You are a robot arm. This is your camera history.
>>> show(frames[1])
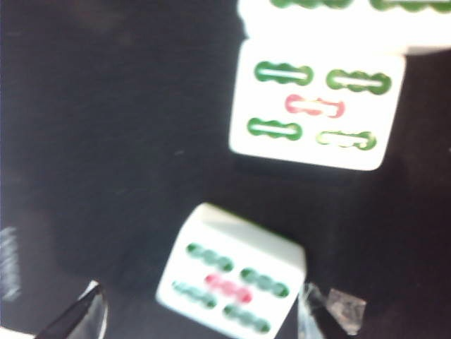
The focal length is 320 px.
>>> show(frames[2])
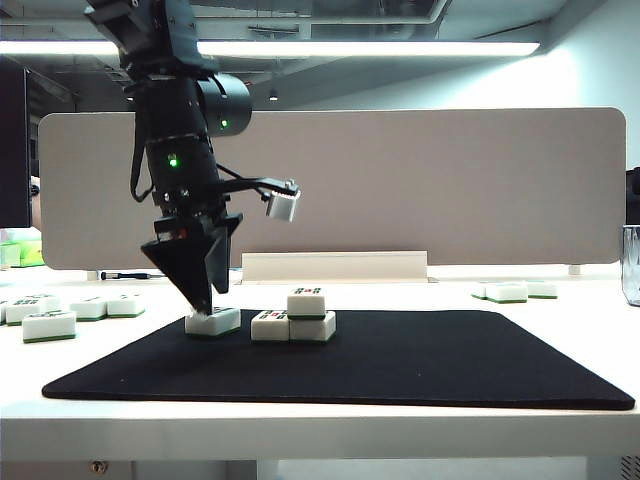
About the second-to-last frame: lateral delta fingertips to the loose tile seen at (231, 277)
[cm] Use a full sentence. To be in line with the loose tile seen at (231, 277), the fingertips should slide 0.9 cm to the right.
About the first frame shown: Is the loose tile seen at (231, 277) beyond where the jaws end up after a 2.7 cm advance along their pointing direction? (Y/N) N.
